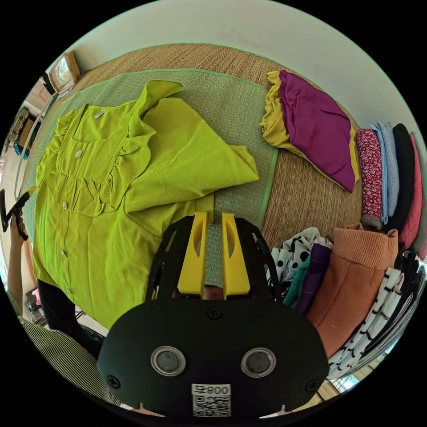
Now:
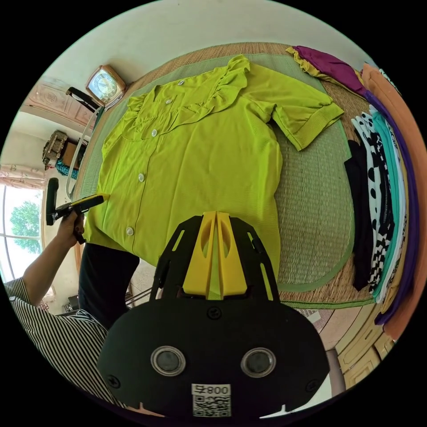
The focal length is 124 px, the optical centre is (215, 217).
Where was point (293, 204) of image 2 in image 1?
hidden
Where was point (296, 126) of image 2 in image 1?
hidden
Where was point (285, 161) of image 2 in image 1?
hidden
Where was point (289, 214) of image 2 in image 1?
hidden
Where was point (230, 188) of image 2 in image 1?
[122, 299]
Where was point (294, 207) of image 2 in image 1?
hidden
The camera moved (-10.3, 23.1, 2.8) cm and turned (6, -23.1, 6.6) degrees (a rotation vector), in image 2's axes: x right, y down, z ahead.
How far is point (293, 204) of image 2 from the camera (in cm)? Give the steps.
Match in image 1: hidden, so can't triangulate
Estimated depth ≈ 14.5 cm
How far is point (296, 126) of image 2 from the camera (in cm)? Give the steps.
Match in image 1: hidden, so can't triangulate
Estimated depth ≈ 13.1 cm
